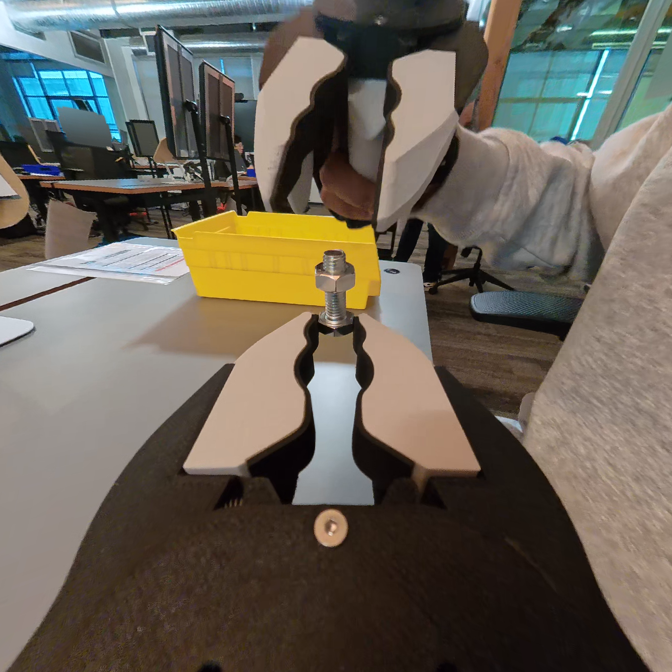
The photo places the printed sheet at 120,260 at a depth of 0.596 metres.
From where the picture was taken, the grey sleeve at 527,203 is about 0.252 metres away.
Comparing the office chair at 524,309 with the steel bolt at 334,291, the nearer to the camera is the steel bolt.
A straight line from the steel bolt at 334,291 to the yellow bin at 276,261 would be 0.301 metres long.
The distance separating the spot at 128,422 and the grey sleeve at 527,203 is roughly 0.393 metres.
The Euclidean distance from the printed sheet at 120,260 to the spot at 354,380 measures 0.601 metres.
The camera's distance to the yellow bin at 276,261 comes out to 0.395 metres.
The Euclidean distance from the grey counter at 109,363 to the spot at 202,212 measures 3.581 metres.
